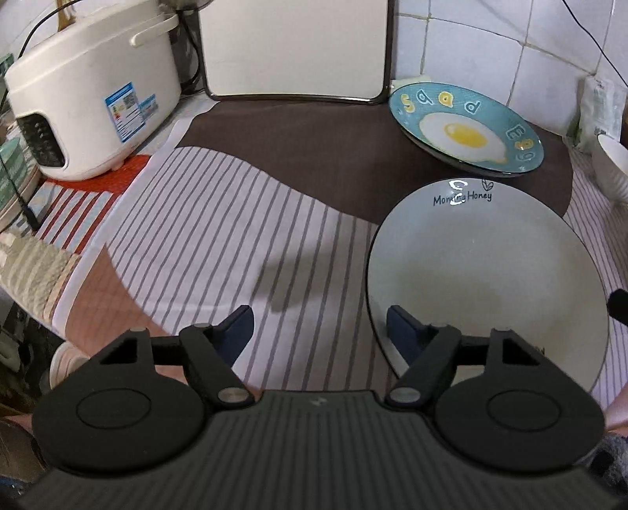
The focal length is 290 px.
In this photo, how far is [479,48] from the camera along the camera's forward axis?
30.4 cm

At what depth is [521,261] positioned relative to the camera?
20.0cm

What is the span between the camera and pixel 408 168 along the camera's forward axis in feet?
0.94

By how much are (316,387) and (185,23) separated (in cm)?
49.5

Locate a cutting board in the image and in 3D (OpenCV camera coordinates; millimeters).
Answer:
(294,43), at (-29, -265, 322)

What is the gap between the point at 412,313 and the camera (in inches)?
7.37

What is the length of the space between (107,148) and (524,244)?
0.46 meters

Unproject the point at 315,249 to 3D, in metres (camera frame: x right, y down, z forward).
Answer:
(-0.001, 0.004, 0.236)

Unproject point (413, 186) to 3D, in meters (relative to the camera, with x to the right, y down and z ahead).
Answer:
(0.094, -0.055, 0.271)

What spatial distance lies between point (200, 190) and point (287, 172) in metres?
0.09

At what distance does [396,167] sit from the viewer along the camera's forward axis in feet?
0.94

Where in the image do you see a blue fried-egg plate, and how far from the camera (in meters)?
(467, 130), 0.318 meters

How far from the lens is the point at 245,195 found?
27.5 centimetres

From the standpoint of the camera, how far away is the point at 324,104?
1.202ft

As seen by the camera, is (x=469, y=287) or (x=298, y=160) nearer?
(x=469, y=287)

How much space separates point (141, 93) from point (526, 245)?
45.9 centimetres

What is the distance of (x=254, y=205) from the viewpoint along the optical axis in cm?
26.7

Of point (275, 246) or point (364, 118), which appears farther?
point (364, 118)

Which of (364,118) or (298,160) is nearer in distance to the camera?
(298,160)

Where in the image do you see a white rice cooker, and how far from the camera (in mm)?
(86, 90), 215 mm
